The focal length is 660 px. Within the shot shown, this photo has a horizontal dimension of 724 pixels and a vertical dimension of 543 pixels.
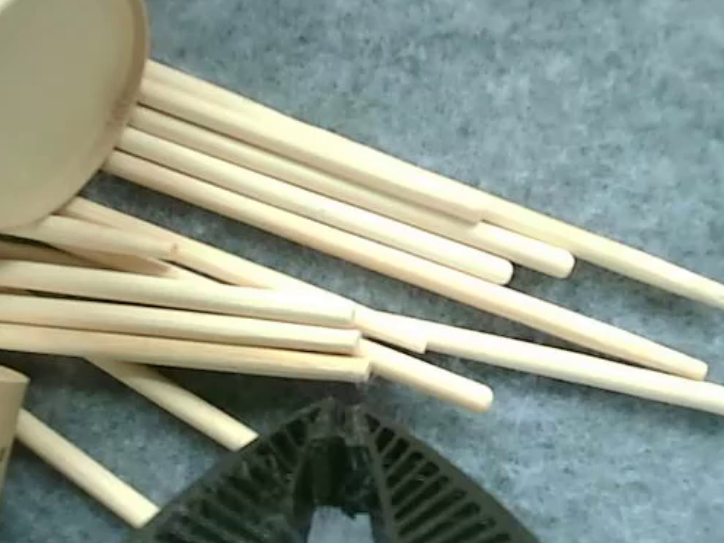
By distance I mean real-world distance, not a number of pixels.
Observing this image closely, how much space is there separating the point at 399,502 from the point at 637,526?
6.0cm

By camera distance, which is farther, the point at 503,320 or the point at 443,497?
the point at 503,320

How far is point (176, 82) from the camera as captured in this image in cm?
15.0

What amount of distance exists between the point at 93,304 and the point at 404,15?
0.093 meters

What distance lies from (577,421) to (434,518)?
5.3cm

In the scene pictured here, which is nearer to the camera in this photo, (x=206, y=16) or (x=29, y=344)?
(x=29, y=344)

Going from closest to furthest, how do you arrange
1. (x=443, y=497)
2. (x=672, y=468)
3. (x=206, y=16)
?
1. (x=443, y=497)
2. (x=672, y=468)
3. (x=206, y=16)

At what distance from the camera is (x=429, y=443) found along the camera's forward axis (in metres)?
0.134

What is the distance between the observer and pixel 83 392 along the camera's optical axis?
0.145 m

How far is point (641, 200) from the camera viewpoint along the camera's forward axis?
13.8 centimetres

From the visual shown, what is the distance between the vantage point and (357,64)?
0.151 meters

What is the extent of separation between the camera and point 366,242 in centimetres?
13.9

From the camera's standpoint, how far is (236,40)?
15.6 cm

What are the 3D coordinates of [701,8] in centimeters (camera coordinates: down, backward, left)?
(-5.8, -14.4, -7.5)

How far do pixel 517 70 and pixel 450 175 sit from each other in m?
0.028

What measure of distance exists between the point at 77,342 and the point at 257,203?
1.83 inches

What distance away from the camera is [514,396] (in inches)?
5.26

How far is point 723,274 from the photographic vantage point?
0.133m

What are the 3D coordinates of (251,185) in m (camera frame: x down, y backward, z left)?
(-0.018, -0.143, 0.024)

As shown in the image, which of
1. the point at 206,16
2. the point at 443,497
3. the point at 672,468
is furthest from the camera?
the point at 206,16

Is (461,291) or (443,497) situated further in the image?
(461,291)

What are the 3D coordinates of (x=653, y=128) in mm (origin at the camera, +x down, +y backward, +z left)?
(-31, -141, -63)
